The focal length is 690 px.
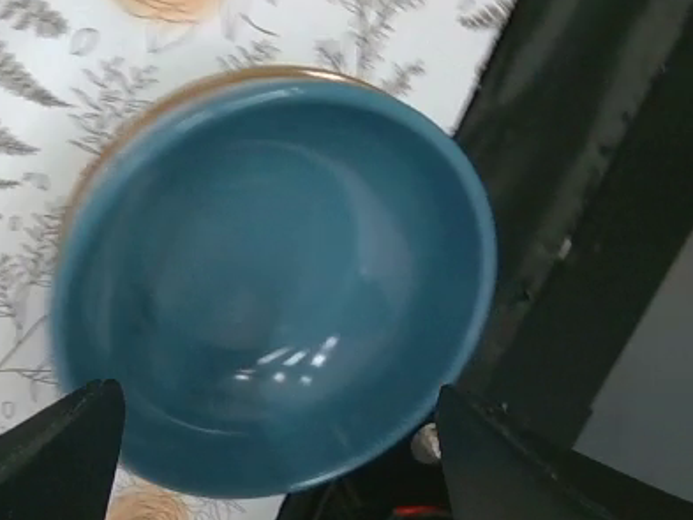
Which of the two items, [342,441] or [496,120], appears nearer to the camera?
[342,441]

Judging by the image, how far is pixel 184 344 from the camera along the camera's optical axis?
0.670 ft

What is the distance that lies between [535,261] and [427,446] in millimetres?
91

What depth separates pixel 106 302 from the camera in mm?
177

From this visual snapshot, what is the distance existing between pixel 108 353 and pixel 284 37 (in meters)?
0.117

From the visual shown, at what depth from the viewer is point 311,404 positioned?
219 millimetres

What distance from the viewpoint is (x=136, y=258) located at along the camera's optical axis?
0.615 ft

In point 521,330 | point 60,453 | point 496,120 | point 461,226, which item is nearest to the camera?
point 60,453

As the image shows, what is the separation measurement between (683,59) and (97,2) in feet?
0.694

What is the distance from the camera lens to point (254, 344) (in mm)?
217

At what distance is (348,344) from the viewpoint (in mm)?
225

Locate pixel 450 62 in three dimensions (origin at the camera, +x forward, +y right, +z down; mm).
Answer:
(248, 35, -68)

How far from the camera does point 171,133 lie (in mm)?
142

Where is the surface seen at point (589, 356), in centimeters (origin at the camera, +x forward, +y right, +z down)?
(31.3, 10.7, 4.3)

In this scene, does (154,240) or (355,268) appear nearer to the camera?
(154,240)

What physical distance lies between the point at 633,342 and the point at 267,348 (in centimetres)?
18.2

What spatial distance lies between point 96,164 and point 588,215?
0.189m

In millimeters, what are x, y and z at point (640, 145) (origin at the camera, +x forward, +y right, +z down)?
(283, 114, -44)

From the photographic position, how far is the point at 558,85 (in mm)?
264

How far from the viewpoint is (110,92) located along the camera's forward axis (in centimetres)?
21.7

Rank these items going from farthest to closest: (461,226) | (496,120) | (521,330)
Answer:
(521,330), (496,120), (461,226)

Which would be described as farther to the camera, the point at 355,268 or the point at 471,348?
the point at 355,268

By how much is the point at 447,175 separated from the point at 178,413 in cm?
10.2
